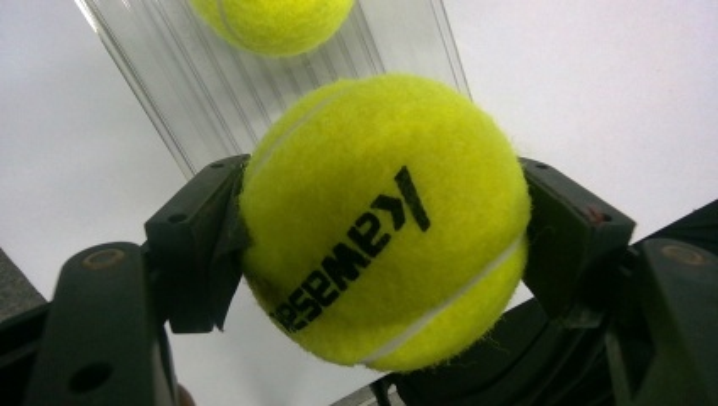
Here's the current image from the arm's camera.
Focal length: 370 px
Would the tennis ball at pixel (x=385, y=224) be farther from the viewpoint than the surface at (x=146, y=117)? nope
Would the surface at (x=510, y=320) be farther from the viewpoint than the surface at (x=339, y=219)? yep
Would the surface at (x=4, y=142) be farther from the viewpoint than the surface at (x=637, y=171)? nope
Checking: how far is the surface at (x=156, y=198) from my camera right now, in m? 0.184 m
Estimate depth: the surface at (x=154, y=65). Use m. 0.167 m
